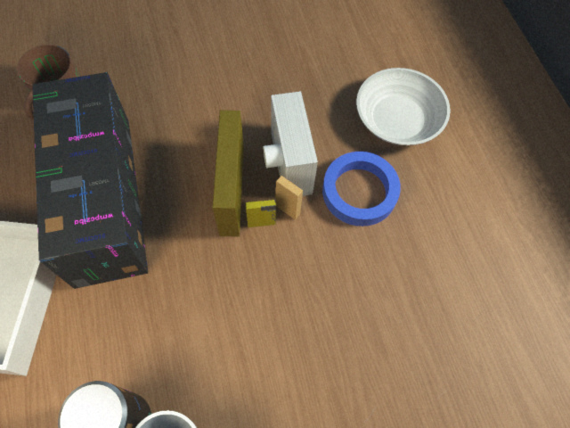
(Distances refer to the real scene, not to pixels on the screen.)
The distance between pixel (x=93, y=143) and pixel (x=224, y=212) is 18.4 cm.
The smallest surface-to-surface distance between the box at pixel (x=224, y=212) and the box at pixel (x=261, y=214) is 1.0 cm.
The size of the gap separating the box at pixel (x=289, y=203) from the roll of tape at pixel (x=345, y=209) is 4.0 cm.
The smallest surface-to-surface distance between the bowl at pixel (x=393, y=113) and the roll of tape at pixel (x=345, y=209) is 2.4 cm.
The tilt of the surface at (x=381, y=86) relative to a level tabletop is 47°.
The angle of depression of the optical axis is 65°.
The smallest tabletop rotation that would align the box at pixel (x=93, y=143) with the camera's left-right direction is 77°.
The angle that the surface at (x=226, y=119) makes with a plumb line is 90°.
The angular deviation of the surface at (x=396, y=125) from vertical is 90°.
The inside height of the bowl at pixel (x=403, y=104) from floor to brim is 3.0 cm.
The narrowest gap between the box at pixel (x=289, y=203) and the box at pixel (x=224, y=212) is 4.9 cm.
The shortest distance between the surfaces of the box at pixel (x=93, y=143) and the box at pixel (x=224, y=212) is 10.1 cm.
